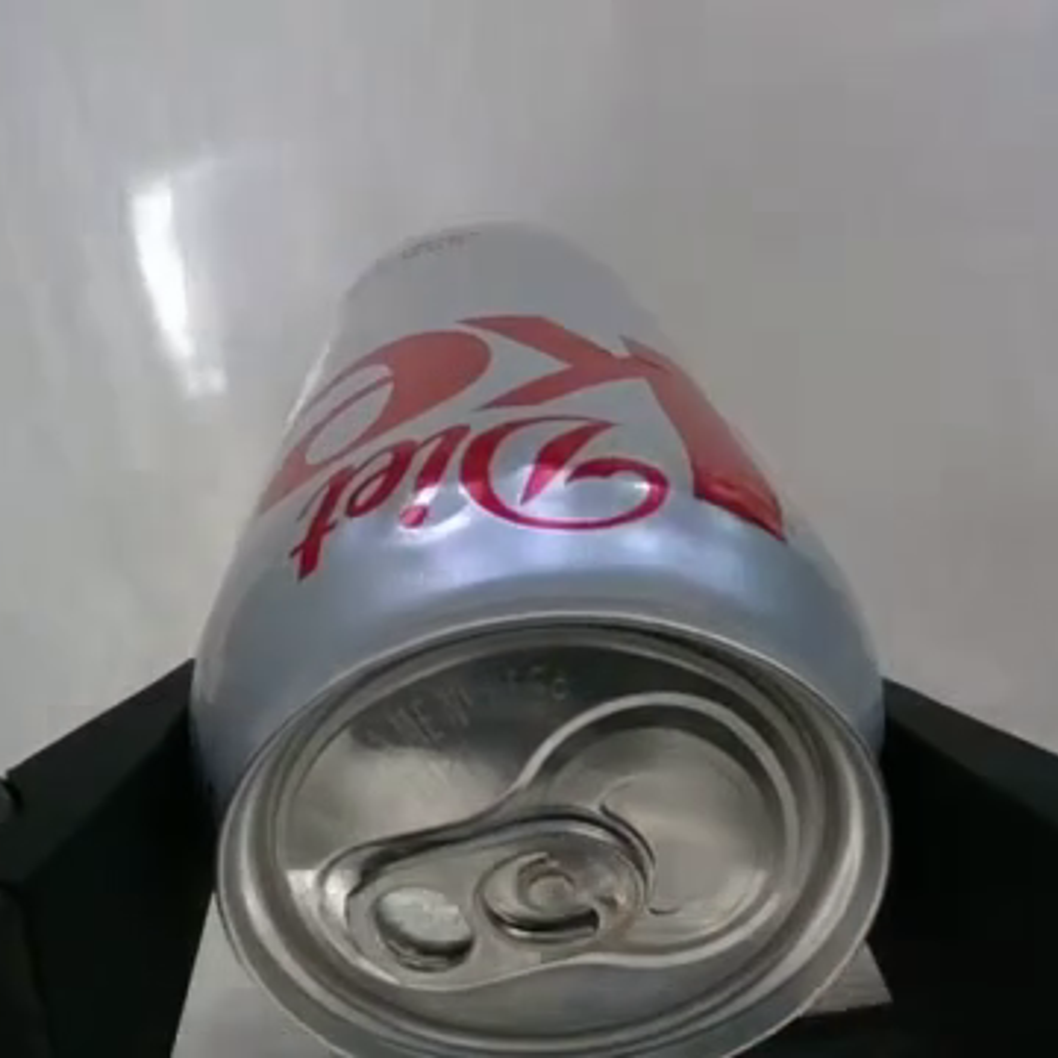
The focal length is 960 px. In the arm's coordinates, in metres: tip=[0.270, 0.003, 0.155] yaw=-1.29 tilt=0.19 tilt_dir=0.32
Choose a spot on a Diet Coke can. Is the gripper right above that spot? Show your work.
Diet Coke can: pixel (530, 706)
Spot straight below the gripper: (520, 704)
Error right in the image ≈ -0.001 m
Error up in the image ≈ 0.010 m
Image right, in the arm's axes = (cos(yaw), sin(yaw)) = (cos(-1.29), sin(-1.29)) = (0.277, -0.961)
Image up, in the arm's axes = (-sin(yaw), cos(yaw)) = (0.961, 0.277)
Move = error right × image right + error up × image up = -0.001 × (0.277, -0.961) + 0.010 × (0.961, 0.277) = (0.009, 0.004) m
Goal = tip + move = (0.270, 0.003) + (0.009, 0.004) = (0.279, 0.007) m
Length of the move = √(0.009² + 0.004²) = 0.010 m
Lined up (within 0.02 m)? 0.010 < 0.02, so yes
